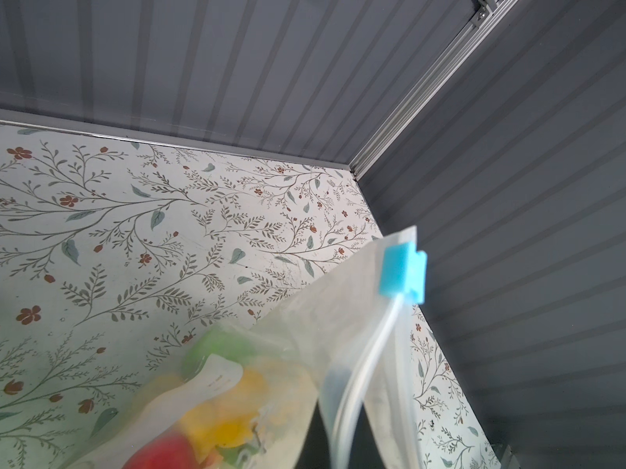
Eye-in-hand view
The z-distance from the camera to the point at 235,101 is 49cm.
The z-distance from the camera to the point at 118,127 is 46cm.
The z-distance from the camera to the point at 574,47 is 41cm.
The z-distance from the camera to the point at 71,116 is 42cm.
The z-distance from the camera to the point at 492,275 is 53cm.
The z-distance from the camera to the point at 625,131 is 37cm.
